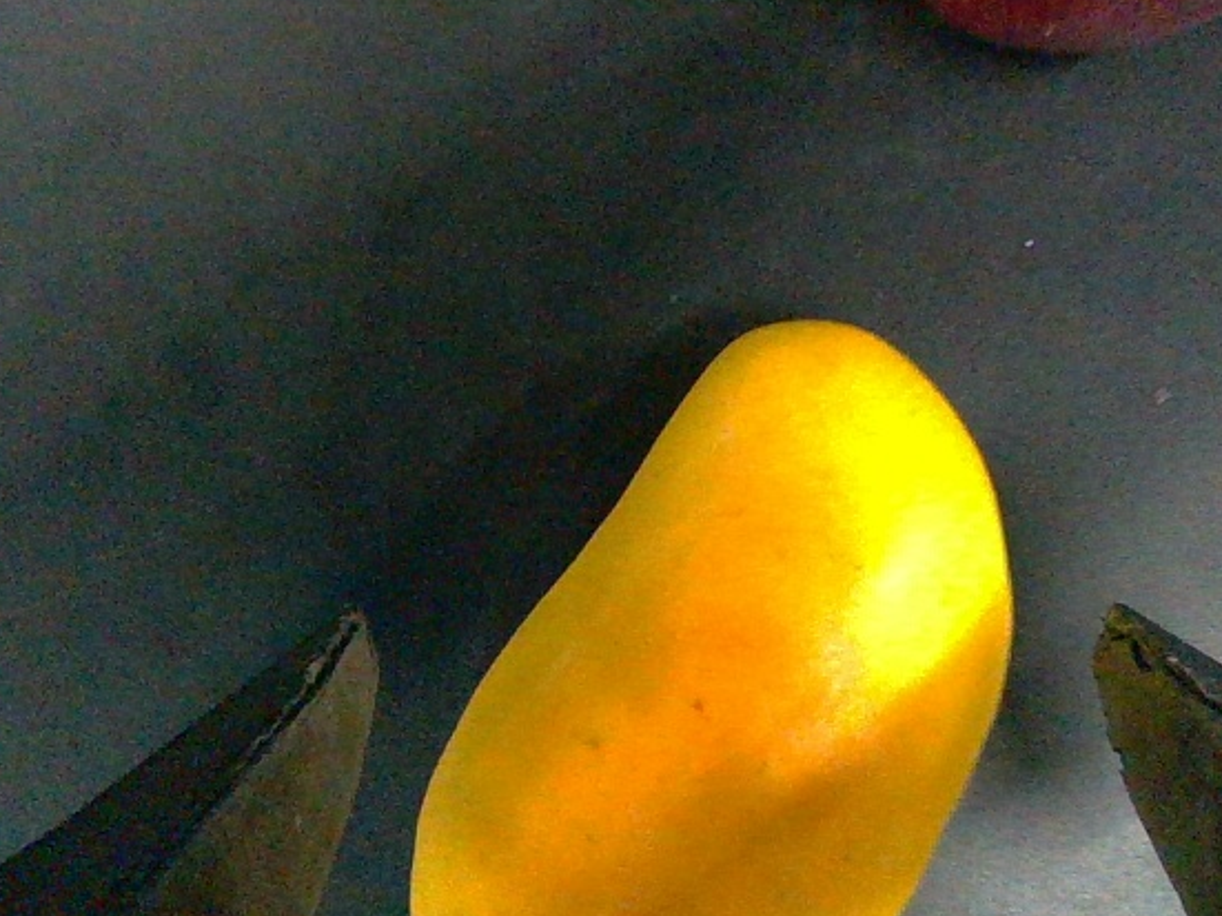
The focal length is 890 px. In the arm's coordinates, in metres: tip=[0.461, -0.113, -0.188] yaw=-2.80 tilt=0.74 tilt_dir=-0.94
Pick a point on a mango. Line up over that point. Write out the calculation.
Mango: at (717, 750)
Going straight down, the gripper lands at: (711, 627)
Offset right in the image: about 0.002 m
Offset up in the image: about -0.012 m
Image right, in the arm's axes = (cos(yaw), sin(yaw)) = (cos(-2.80), sin(-2.80)) = (-0.942, -0.335)
Image up, in the arm's axes = (-sin(yaw), cos(yaw)) = (0.335, -0.942)
Move = offset right * image right + offset up * image up = 0.002 * (-0.942, -0.335) + (-0.012) * (0.335, -0.942) = (-0.006, 0.011) m
New position = tip + move = (0.461, -0.113) + (-0.006, 0.011) = (0.455, -0.102) m
Distance to move = sqrt((-0.006)^2 + 0.011^2) = 0.013 m
Lined up before the move (within 0.02 m)? 0.013 < 0.02, so yes
